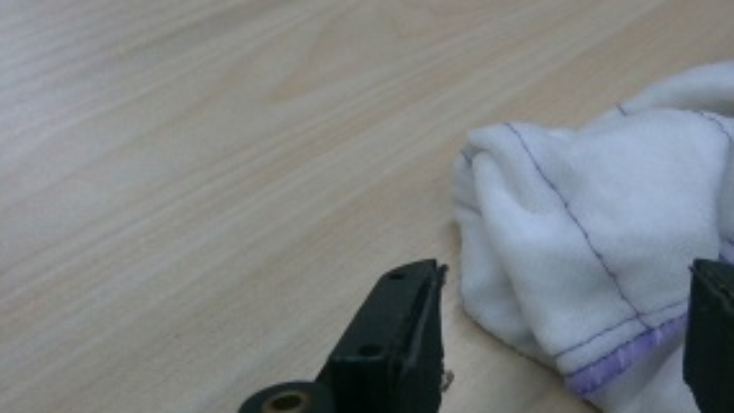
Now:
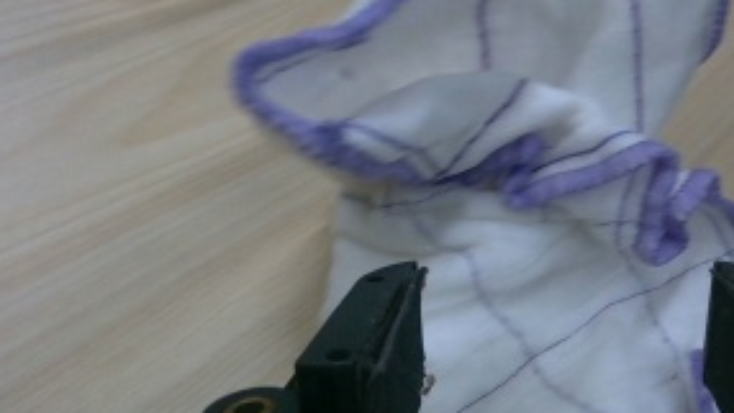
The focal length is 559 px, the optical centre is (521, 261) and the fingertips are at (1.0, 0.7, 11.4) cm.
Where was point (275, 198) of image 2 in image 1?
[410, 142]
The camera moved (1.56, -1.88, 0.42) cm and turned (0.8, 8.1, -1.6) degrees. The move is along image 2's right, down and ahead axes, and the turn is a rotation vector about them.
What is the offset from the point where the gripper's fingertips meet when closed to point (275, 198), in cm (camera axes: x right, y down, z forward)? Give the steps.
In image 1: (410, 142)
Lens distortion: small
Corrected for the turn = (410, 142) rotated by (-0.8, -8.1, 1.6) degrees = (329, 141)
Parallax in y = 141 - 198 = -57 px
Pixels from centre = 141 - 261 = -120 px
Depth = (focal length · move down - pixels from centre · move ahead) / parallax = (559 · (-1.88) - (-120) · 0.42) / (-57) = (-1050.92 - (-50.4)) / (-57) = -1000.52 / (-57) = 17.6 cm
Right of the camera = (x - centre x) · depth / focal length = (275 - 521) · 17.6 / 559 = -7.7 cm
Down from the camera = (y - centre y) · depth / focal length = (198 - 261) · 17.6 / 559 = -2.0 cm
Offset = (right, down, depth) - fingertips = (-7.7, -2.0, 17.6) - (1.0, 0.7, 11.4) = (-8.7, -2.7, 6.2) cm
Between the fingers? no
